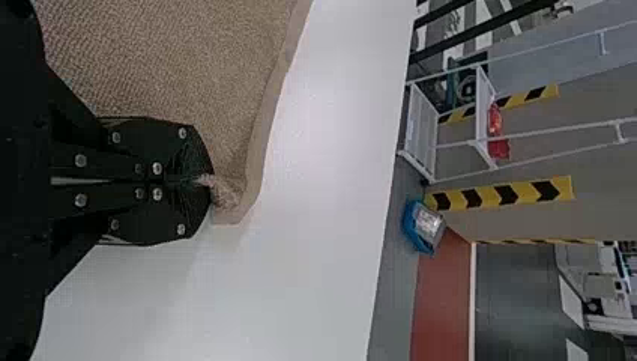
Depth of the surface at (616, 324) from the viewer in meters? Reply in plain English.
I'd say 6.5 m.
Give me the depth of the surface at (610, 41). Give it in meters. Reply in plain English.
Approximately 1.8 m.
i need the depth for the surface at (457, 202)
Give it in meters. Reply in plain English.
About 2.0 m from the camera.
Depth of the surface at (415, 273) from the viewer in meters? Reply in plain English.
The surface at (415, 273) sits about 2.0 m away.
